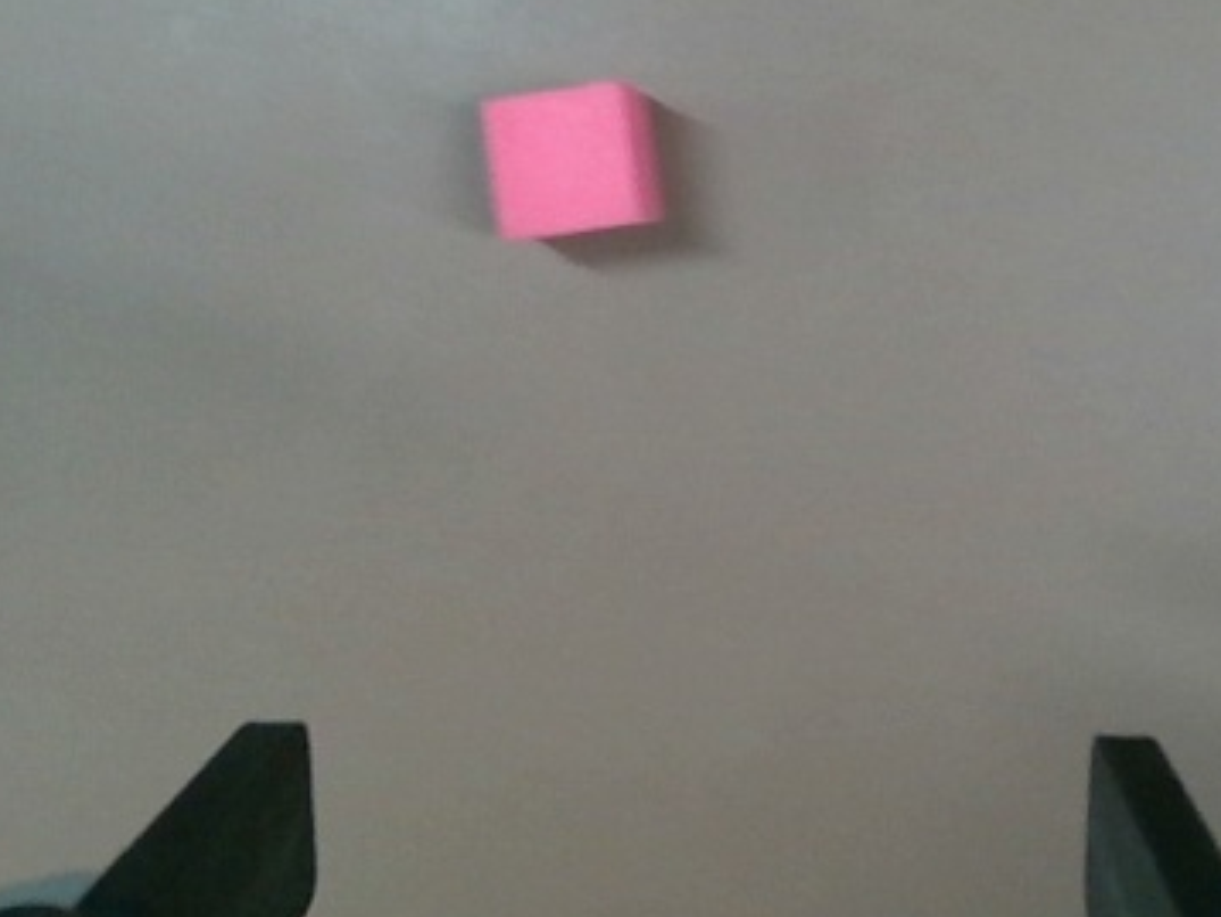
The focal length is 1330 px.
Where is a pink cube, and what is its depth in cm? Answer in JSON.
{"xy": [574, 165], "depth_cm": 55.1}
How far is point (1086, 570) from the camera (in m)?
0.607
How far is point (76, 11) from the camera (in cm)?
62.3
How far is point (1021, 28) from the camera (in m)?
0.593
